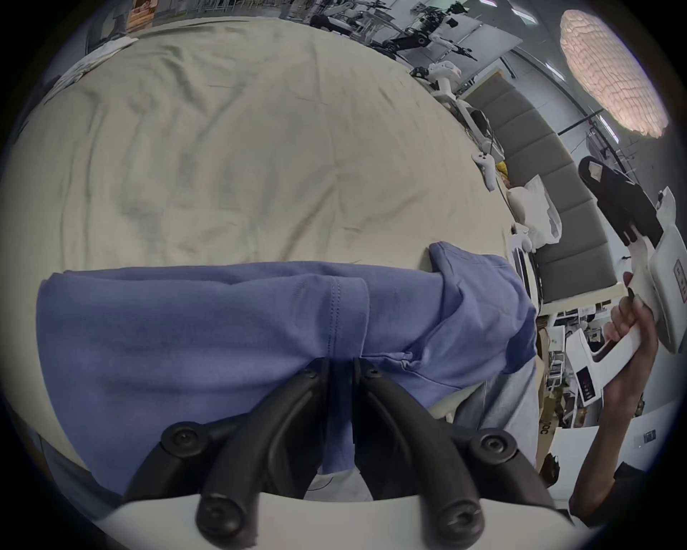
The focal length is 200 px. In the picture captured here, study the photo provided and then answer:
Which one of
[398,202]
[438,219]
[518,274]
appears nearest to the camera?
[398,202]

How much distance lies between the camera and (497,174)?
55.0 centimetres

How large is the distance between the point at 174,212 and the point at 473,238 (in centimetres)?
33.6

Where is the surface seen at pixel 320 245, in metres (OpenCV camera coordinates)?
(-0.015, -0.020, 0.133)

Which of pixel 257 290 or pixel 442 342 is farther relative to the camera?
pixel 442 342

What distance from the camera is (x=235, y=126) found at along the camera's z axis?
12.0 centimetres

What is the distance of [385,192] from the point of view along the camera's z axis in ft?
0.585

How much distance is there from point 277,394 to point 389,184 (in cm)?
19.4

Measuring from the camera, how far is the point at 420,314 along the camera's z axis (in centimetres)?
14.0

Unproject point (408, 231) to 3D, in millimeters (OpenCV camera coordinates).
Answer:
(60, -41, 180)

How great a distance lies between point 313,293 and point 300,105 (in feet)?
0.644

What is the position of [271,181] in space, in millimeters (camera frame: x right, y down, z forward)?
(-50, -65, 125)

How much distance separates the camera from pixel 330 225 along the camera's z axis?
5.52 inches

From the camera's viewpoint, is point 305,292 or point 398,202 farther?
point 398,202

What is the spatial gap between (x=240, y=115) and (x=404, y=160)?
0.610 ft

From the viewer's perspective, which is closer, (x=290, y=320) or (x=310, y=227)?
(x=290, y=320)

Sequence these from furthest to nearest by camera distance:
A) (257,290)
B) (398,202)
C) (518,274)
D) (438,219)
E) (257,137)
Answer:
(518,274)
(438,219)
(398,202)
(257,137)
(257,290)

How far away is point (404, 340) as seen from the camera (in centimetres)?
13.3

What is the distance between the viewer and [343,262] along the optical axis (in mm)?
138

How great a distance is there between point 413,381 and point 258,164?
7.65 inches

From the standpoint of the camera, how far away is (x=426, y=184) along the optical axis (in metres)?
0.225

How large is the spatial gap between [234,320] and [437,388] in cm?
15.8

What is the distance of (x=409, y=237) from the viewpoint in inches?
7.02
